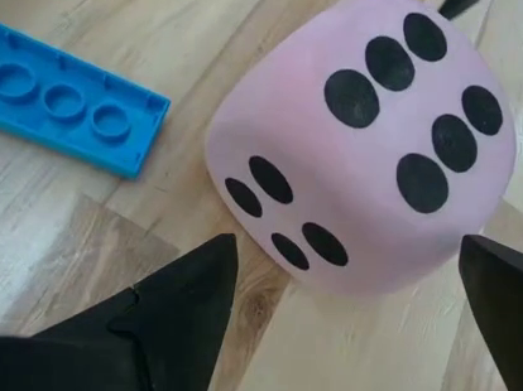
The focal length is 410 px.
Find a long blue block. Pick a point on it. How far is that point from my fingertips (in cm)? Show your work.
Where the fingertips would meet: at (356, 253), depth: about 11.0 cm
Long blue block: at (32, 95), depth: about 13.8 cm
Ahead = object depth - fingertip depth = 13.8 - 11.0 = 2.8 cm
Right of the fingertips: about -10.7 cm
Down from the fingertips: about -4.8 cm
Total distance = sqrt(ahead^2 + right^2 + down^2) = sqrt(2.8^2 + (-10.7)^2 + (-4.8)^2) = 12.1 cm
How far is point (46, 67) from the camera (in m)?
0.143
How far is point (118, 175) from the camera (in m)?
0.152
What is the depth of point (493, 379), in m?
0.198
